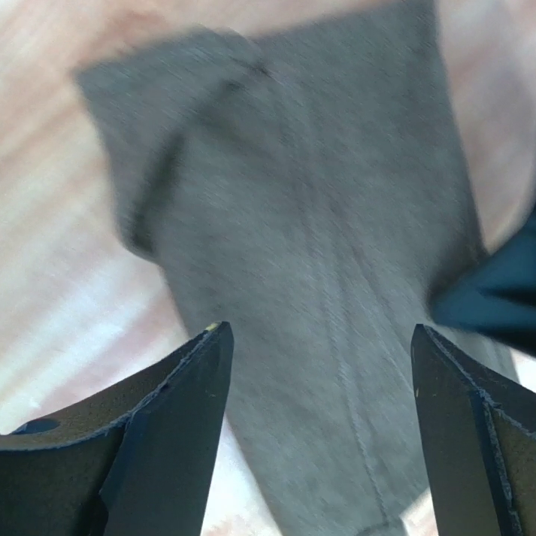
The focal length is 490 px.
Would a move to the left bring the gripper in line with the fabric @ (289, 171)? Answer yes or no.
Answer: yes
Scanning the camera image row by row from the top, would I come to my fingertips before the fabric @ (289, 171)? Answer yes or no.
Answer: no
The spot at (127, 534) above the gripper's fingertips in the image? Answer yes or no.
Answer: no
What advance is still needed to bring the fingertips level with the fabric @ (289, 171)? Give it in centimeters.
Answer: 10.1
